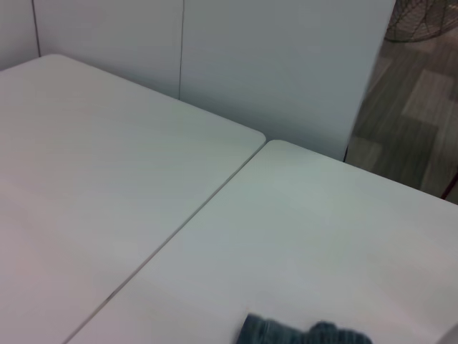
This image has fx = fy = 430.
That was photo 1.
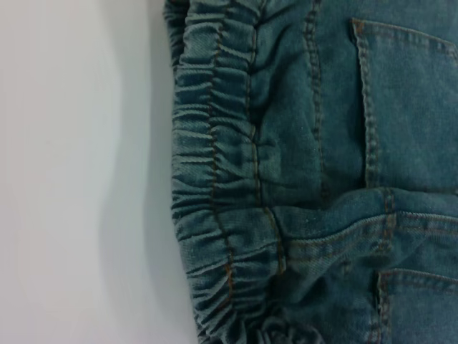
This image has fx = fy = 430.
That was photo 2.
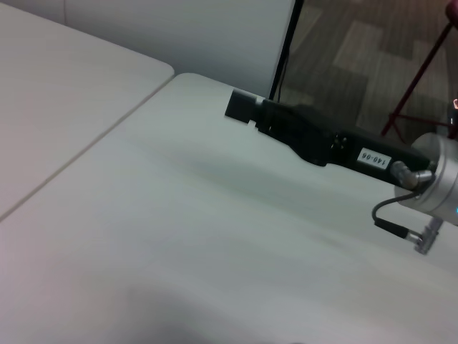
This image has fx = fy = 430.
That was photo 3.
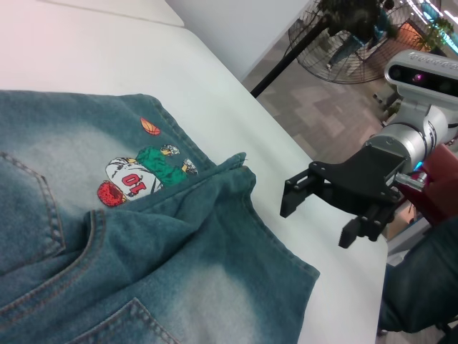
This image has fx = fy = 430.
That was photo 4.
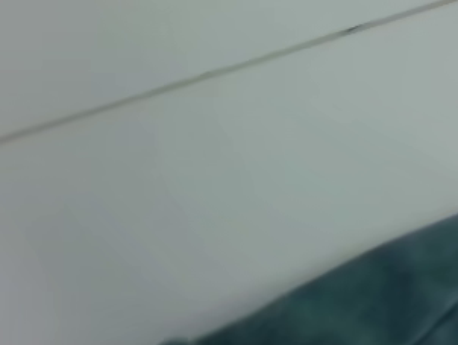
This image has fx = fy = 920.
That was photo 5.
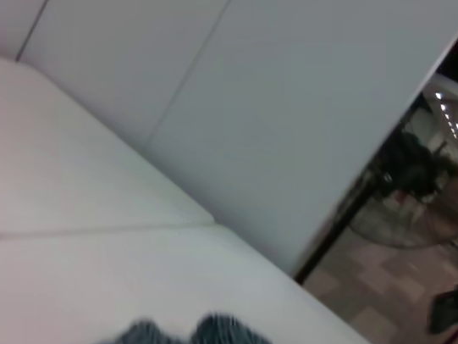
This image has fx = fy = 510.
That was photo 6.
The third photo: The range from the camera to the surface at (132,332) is 35.7 centimetres.
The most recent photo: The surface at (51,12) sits 113.1 centimetres from the camera.
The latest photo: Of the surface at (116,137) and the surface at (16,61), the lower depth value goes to the surface at (116,137).
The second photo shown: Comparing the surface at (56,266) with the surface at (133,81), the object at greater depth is the surface at (133,81).
